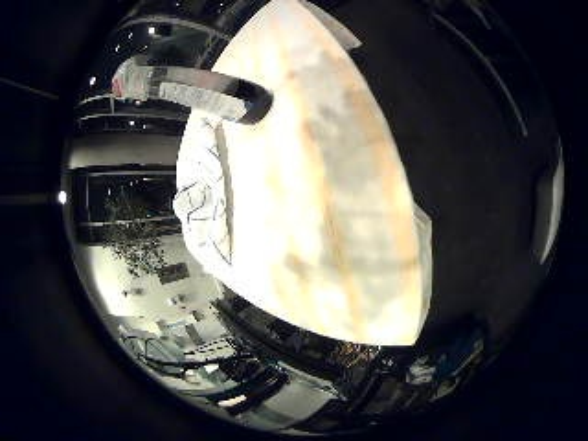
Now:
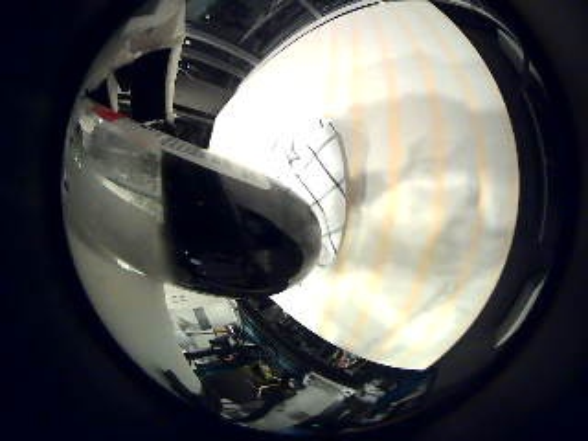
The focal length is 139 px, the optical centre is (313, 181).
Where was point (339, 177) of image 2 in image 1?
[211, 146]
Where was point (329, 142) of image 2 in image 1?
[202, 128]
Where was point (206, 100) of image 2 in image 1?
[165, 152]
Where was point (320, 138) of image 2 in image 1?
[199, 129]
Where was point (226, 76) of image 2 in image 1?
[178, 124]
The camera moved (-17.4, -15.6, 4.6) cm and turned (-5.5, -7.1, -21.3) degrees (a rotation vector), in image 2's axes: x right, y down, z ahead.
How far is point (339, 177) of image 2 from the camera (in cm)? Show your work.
Match in image 1: (211, 146)
Lens distortion: too large to triangulate
Estimated depth ≈ 20.5 cm
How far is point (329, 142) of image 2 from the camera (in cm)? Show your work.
Match in image 1: (202, 128)
Lens distortion: too large to triangulate
Estimated depth ≈ 20.2 cm
